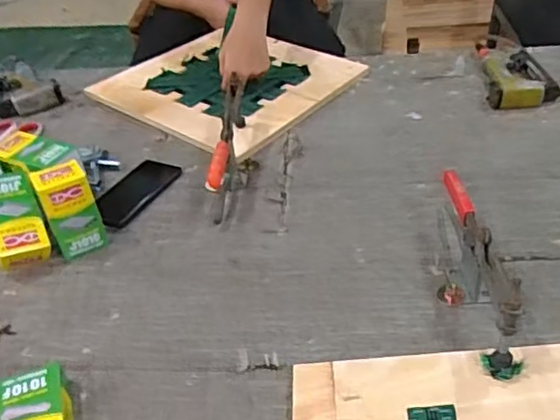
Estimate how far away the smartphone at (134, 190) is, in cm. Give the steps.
Edge pixels: (105, 225), (174, 165)
True span across the view ≈ 14.6 cm
Apparent span = √((174 − 105)² + (225 − 165)²) = 91 px
Focal length ≈ 590 px
Depth = focal length × true span ÷ apparent span = 590 × 14.6 ÷ 91 = 94.7 cm
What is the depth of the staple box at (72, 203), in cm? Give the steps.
Edge pixels: (52, 166), (87, 253)
True span across the view ≈ 13.0 cm
Apparent span = √((87 − 52)² + (253 − 166)²) = 94 px
Depth = focal length × true span ÷ apparent span = 590 × 13.0 ÷ 94 = 81.6 cm
